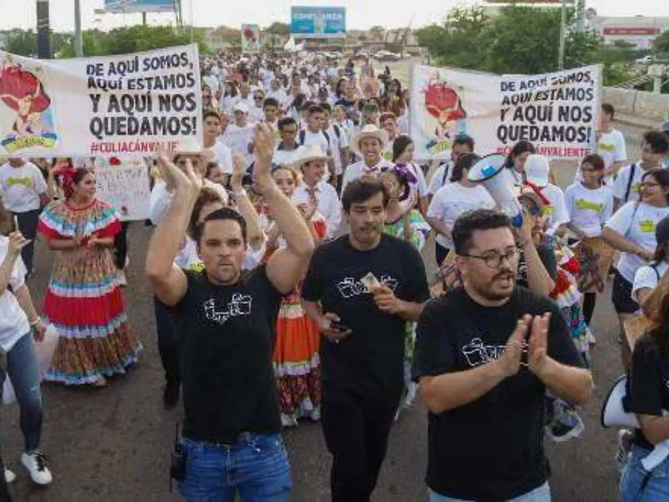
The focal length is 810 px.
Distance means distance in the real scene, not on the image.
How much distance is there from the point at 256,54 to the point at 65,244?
59386 mm

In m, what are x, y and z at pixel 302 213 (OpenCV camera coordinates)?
(-0.23, -0.28, 5.96)

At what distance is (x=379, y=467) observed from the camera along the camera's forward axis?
419 centimetres

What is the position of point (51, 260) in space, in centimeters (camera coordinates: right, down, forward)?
(-357, 12, 1011)

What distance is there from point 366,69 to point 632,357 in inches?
1175

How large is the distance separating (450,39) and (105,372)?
49.1m

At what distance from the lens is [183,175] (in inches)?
134

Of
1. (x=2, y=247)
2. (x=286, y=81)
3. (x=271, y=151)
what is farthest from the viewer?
(x=286, y=81)

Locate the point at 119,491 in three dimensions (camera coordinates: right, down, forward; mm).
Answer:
(-1259, 1415, 4725)

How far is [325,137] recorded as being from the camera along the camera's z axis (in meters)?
11.3

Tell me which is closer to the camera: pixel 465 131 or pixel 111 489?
pixel 111 489

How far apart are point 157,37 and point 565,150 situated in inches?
1322

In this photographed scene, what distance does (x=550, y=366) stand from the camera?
2.70 meters

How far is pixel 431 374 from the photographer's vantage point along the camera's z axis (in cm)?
290

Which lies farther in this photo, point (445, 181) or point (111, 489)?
point (445, 181)

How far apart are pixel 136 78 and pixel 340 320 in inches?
154

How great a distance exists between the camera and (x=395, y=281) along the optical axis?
410 cm

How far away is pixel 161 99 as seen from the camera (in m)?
7.10

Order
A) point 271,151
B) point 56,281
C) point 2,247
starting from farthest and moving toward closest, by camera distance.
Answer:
point 56,281 → point 2,247 → point 271,151

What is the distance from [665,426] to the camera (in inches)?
124

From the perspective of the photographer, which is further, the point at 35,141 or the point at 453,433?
the point at 35,141

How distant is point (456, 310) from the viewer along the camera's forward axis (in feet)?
9.68

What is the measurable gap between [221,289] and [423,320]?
0.89 metres
